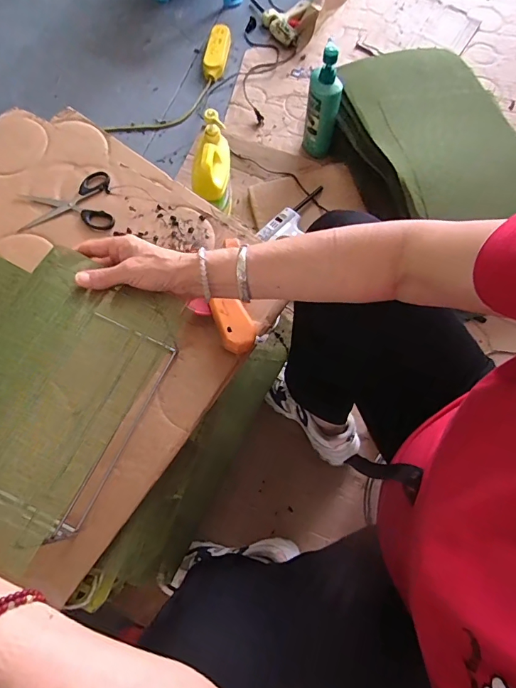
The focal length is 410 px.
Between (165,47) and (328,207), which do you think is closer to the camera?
(328,207)

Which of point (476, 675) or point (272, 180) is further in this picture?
point (272, 180)

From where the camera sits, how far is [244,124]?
1.12m

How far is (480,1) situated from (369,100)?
2.591ft

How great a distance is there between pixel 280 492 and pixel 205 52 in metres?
1.19

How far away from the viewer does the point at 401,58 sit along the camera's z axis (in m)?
1.02

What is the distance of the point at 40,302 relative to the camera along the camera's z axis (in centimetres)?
41.0

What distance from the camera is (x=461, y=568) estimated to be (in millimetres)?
276

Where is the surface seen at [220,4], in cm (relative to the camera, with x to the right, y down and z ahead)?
(-11.6, -105.2, 126.6)

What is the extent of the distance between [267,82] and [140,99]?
366 mm

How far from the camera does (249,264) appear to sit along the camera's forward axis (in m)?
0.41

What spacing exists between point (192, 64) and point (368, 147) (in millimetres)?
623

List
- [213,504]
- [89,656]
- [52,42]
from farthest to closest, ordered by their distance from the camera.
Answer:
[52,42] → [213,504] → [89,656]

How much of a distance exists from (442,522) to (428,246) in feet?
0.76

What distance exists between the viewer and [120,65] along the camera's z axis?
1.18 metres

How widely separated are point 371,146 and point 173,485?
84.6cm

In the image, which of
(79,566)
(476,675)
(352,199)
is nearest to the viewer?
(476,675)

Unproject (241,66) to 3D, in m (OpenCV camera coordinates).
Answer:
(-0.048, -0.799, 1.175)

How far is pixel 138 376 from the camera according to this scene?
0.41 metres

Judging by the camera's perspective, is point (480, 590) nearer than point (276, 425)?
Yes

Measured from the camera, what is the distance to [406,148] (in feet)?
2.95

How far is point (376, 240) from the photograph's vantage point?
0.39 metres

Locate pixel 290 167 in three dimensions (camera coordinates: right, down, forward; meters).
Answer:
(0.083, -0.451, 1.041)
